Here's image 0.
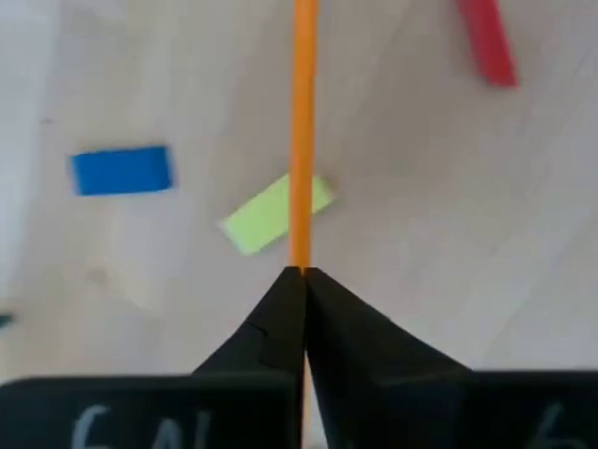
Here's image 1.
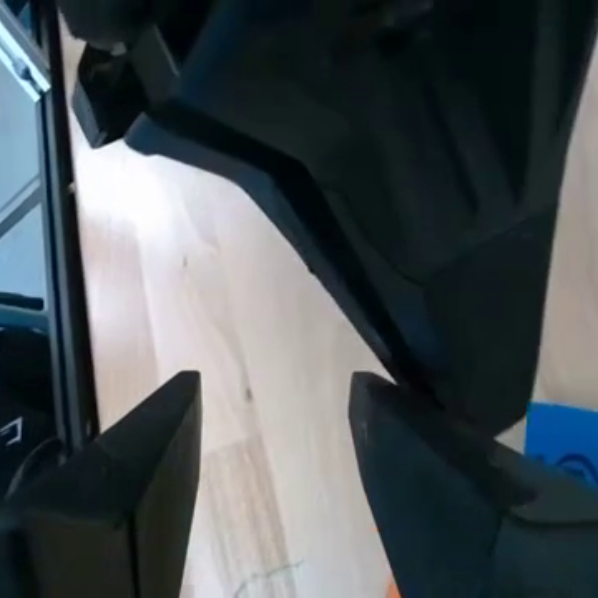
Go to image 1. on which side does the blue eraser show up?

right

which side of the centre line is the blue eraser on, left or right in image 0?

left

